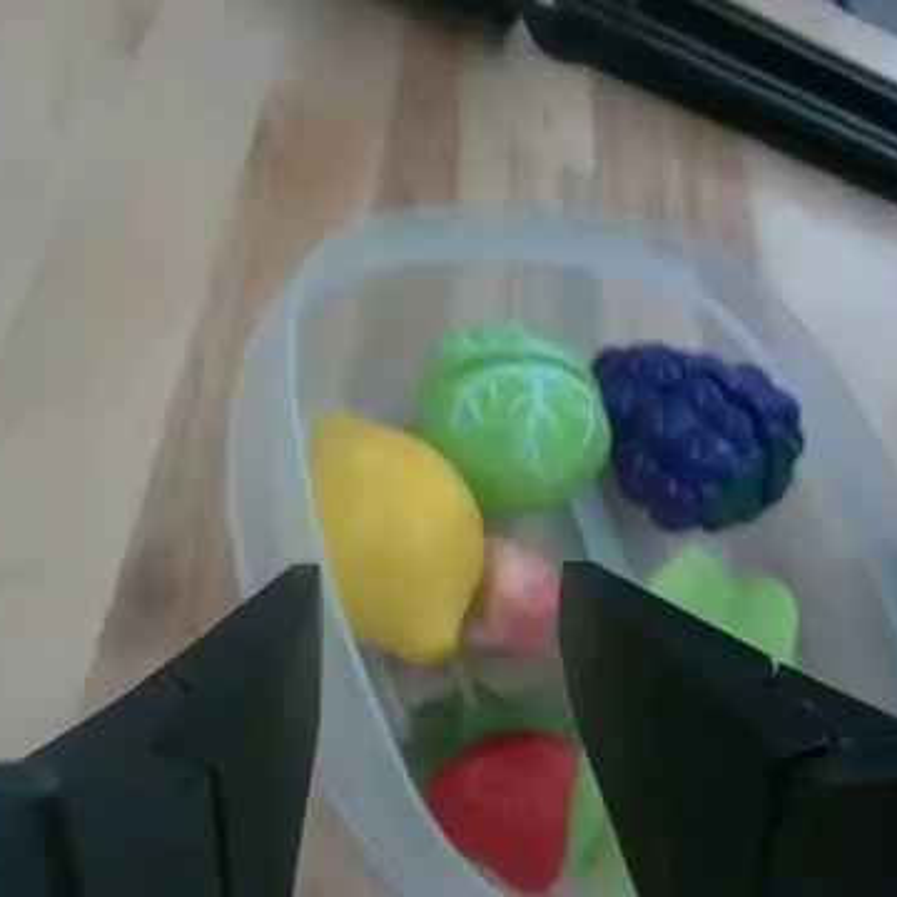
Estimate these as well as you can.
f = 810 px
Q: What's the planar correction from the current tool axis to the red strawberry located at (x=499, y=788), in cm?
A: right 1.5 cm, down 6.1 cm
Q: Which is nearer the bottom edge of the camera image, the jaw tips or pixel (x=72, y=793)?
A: pixel (x=72, y=793)
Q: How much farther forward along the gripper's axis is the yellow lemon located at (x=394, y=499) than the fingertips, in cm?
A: 5.5 cm
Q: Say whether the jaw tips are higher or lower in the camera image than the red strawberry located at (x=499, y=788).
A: higher
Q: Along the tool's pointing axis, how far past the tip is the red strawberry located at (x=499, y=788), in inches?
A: 1.1 in
